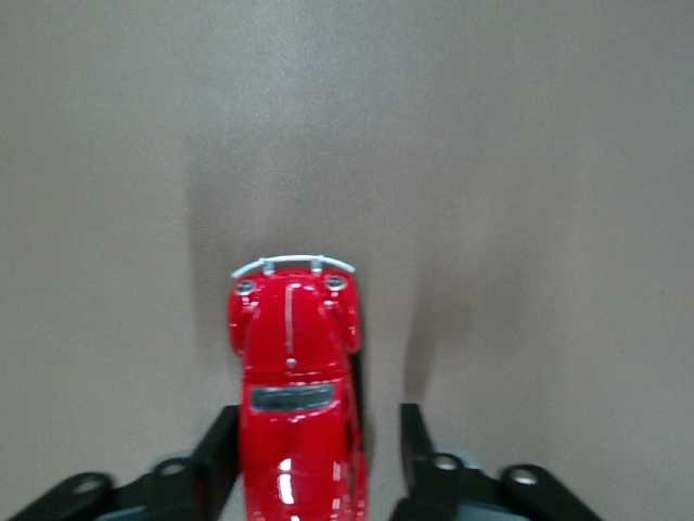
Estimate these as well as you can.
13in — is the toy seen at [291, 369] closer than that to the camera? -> yes
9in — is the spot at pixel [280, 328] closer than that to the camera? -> yes
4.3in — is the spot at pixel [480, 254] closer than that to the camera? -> no
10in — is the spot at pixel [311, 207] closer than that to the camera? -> yes
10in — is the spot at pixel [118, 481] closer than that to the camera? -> yes
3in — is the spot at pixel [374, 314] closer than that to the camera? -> no
